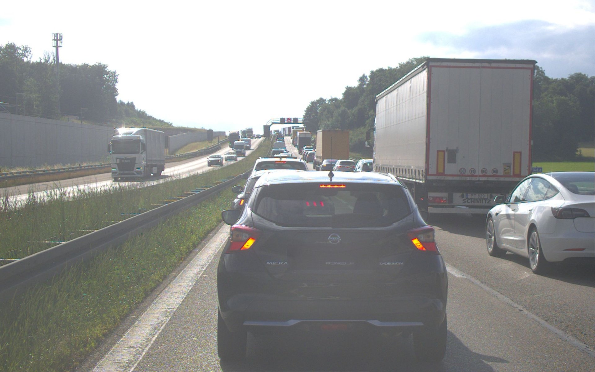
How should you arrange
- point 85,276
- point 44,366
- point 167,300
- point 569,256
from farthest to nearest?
point 569,256
point 167,300
point 85,276
point 44,366

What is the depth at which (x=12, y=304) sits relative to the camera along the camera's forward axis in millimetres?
8106

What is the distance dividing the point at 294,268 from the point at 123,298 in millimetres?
3872

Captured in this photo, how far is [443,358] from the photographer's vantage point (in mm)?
7543

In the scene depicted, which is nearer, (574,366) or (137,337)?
(574,366)

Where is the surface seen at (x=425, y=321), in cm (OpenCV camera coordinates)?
(90, 96, 735)

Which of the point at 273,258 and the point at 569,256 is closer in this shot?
the point at 273,258

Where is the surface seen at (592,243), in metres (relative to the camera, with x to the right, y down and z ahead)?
(3.88, 0.80, 13.88)

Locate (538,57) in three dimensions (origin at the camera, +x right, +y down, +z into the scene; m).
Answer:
(5.72, -2.92, 25.03)

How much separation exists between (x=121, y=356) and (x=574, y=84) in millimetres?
18725

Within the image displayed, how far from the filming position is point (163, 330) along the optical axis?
965 centimetres

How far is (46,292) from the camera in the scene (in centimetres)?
956

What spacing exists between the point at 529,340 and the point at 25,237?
4829mm

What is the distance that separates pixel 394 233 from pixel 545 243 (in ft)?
25.5

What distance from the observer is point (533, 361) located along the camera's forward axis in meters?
8.42

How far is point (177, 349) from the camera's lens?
28.9 ft

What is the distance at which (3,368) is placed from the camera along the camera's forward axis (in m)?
7.18

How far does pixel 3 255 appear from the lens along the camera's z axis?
868cm

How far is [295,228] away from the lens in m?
7.44

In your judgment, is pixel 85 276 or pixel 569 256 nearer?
pixel 85 276

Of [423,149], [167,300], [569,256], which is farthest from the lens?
[423,149]

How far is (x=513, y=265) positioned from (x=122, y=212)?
6.01 m

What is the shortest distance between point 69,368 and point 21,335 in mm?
773
